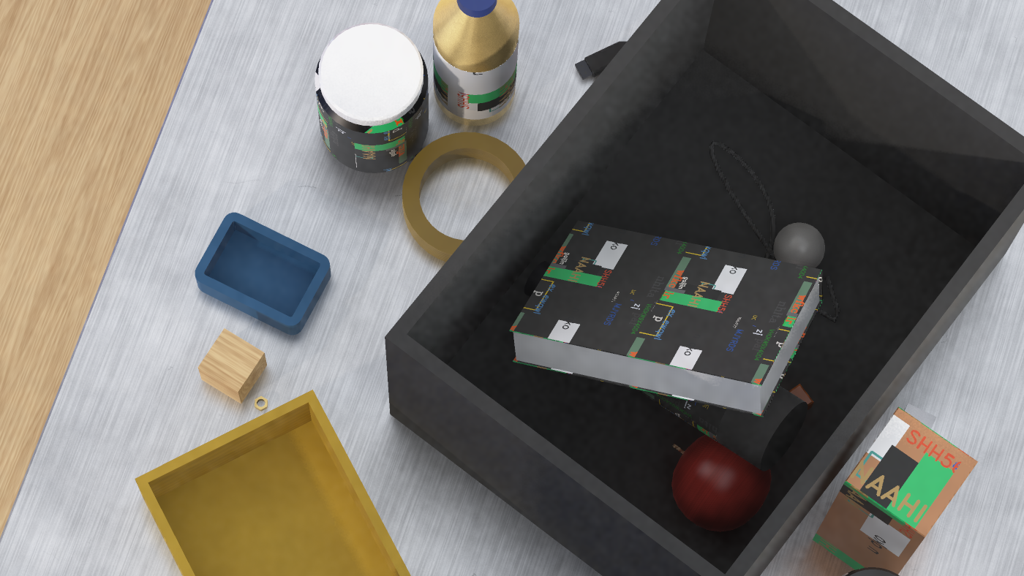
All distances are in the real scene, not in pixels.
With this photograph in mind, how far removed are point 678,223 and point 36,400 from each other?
0.975 metres

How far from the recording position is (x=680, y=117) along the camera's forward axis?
241.3 cm

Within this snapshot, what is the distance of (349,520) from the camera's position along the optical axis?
231.4cm

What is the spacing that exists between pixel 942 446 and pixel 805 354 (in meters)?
0.240

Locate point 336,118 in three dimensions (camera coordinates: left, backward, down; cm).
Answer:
(13.3, -230.2, -12.9)

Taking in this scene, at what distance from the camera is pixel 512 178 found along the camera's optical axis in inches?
93.73

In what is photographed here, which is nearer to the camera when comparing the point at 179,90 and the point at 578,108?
the point at 578,108

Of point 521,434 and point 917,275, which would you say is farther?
point 917,275

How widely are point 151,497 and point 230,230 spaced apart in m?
0.231

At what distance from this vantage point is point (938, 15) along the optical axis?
2446 mm

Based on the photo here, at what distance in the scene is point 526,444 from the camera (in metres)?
2.111

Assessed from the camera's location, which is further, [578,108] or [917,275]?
[917,275]

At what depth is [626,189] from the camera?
94.28 inches

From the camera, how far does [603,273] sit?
225.6cm

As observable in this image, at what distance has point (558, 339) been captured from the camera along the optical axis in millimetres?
2203

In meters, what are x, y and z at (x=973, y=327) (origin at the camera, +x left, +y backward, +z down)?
(-0.360, -2.371, 0.031)

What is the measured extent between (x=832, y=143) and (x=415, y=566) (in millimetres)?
473
